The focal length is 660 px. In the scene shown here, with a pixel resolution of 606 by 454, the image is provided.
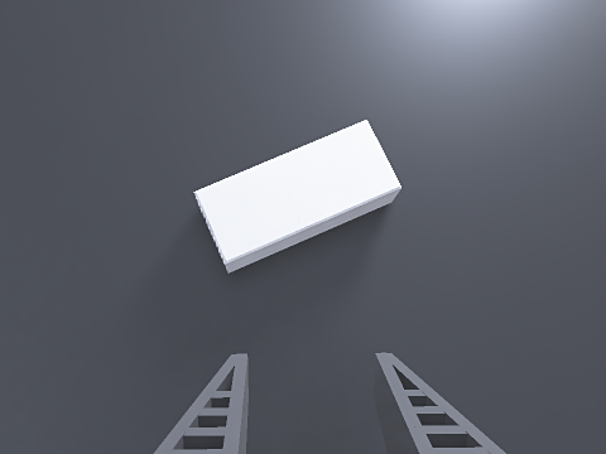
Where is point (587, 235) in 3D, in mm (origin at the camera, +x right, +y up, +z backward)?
(186, -5, -443)

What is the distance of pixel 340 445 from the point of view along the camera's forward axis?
40.2cm

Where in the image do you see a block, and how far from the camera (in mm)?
(297, 196), 401 mm

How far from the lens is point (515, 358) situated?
421 mm

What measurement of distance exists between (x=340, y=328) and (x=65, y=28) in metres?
0.283

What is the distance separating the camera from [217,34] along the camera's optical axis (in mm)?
462

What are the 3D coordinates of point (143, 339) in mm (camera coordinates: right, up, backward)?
(-101, -71, -410)

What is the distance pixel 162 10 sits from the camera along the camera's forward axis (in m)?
0.464

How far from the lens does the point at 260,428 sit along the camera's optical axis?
1.318ft

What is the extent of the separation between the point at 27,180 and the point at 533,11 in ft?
1.221

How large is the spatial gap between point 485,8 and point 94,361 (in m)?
0.362

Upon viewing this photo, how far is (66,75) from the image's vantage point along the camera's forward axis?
44.9 cm

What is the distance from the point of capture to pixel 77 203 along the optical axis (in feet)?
1.403

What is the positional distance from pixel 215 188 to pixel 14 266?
5.60 inches

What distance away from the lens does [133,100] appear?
44.7cm

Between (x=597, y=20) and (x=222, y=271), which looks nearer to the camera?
(x=222, y=271)
